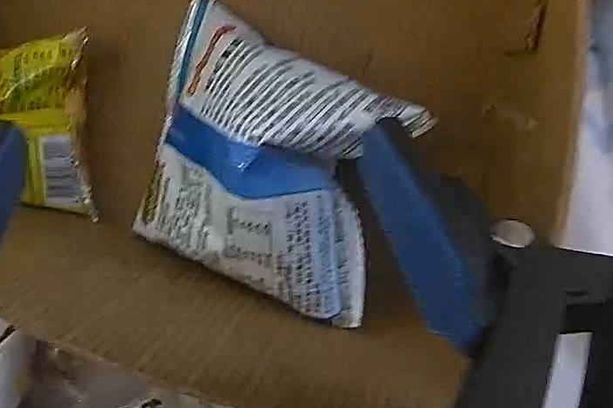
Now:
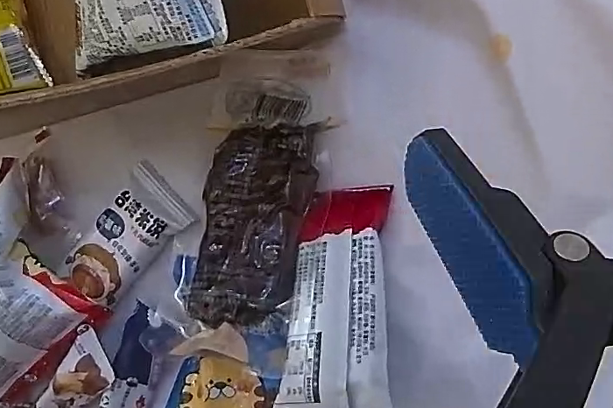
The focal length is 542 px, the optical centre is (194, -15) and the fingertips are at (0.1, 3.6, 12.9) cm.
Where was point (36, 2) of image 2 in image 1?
[101, 108]
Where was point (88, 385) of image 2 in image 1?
out of view
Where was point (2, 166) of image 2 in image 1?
[10, 327]
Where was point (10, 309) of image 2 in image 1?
out of view
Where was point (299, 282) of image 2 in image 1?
out of view
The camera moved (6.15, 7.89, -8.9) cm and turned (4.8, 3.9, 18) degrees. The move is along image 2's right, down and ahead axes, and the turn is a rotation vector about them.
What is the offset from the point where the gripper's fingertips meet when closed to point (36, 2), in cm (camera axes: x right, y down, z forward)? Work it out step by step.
In image 1: (101, 108)
Lens distortion: small
With the camera's turn undone = (101, 108) rotated by (-4.8, -3.9, -18) degrees = (112, 188)
Disparity in y = 188 - 2 = 186 px
Pixels from centre = 188 - (-15) = 203 px
Depth = (focal length × move down - pixels from centre × move ahead) / disparity = (542 × 7.89 - 203 × (-8.9)) / 186 = (4276.38 - (-1806.7)) / 186 = 6083.08 / 186 = 32.7 cm
Right of the camera ≈ -9.8 cm
Down from the camera ≈ 1.0 cm
Offset = (right, down, depth) - fingertips = (-9.8, 1.0, 32.7) - (0.1, 3.6, 12.9) = (-9.9, -2.6, 19.8) cm
Between the fingers? no
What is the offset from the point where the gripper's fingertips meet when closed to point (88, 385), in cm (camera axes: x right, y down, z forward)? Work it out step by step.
In image 1: out of view, so can't triangulate
Estimated depth ≈ 18.5 cm
Right of the camera ≈ -4.6 cm
Down from the camera ≈ 17.4 cm
Offset = (right, down, depth) - fingertips = (-4.6, 17.4, 18.5) - (0.1, 3.6, 12.9) = (-4.7, 13.8, 5.6) cm
Between the fingers? no
